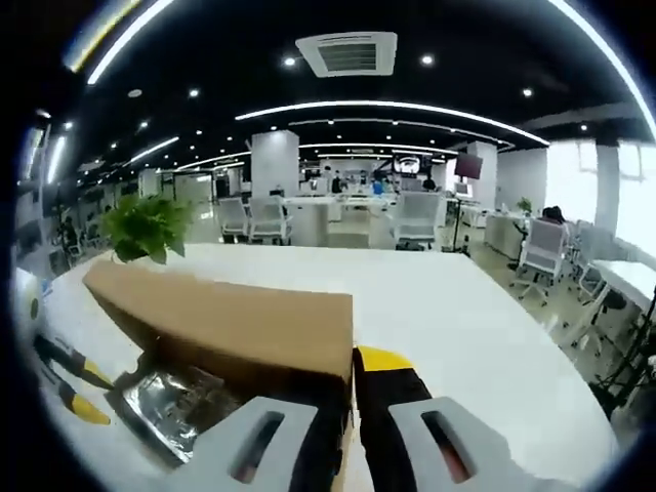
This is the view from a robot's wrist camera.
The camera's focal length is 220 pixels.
**Question:** hey which is further back, point <508, 262> or point <414, 304>
A) point <414, 304> B) point <508, 262>
**Answer:** B) point <508, 262>

**Question:** What's the distance from my viewpoint to point <468, 275> (feet)? No need to be exact.
**Answer:** 2 ft

**Question:** Is the camera closer to point <272, 118> than to point <498, 301>?
A) Yes B) No
**Answer:** B) No

**Question:** camera to point <233, 108> longer than camera to point <308, 177>?
A) No B) Yes
**Answer:** A) No

